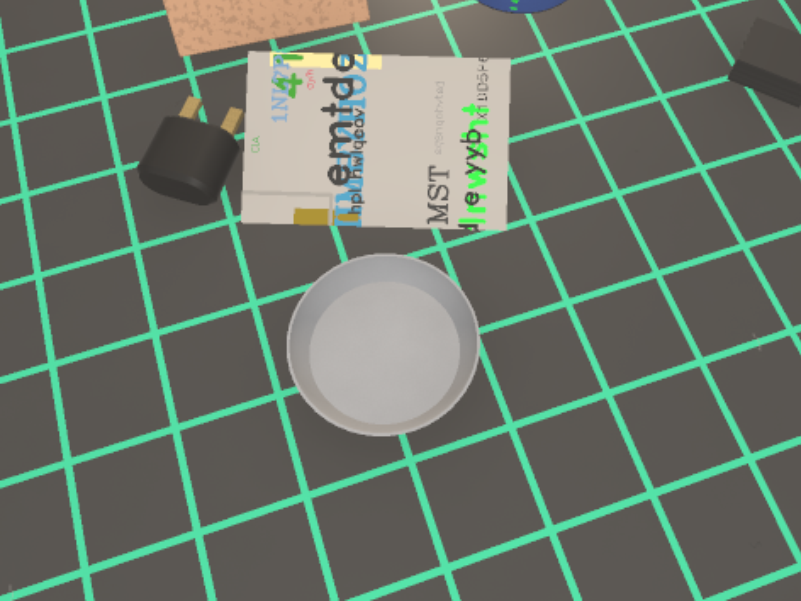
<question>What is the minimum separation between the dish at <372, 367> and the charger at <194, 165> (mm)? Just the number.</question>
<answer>67</answer>
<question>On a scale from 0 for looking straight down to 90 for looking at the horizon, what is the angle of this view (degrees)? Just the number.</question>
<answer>23</answer>
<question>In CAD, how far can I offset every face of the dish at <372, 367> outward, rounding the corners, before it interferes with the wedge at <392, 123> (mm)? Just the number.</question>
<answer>27</answer>
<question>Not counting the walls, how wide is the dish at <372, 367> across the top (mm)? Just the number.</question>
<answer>80</answer>
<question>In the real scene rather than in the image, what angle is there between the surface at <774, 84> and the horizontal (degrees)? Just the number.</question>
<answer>89</answer>
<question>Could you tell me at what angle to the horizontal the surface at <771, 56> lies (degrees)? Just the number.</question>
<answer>0</answer>
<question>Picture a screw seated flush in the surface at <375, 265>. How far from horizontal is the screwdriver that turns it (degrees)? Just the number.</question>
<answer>27</answer>
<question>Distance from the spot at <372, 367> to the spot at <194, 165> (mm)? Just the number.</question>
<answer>123</answer>
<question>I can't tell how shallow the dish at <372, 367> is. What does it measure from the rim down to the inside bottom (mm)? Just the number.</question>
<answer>13</answer>
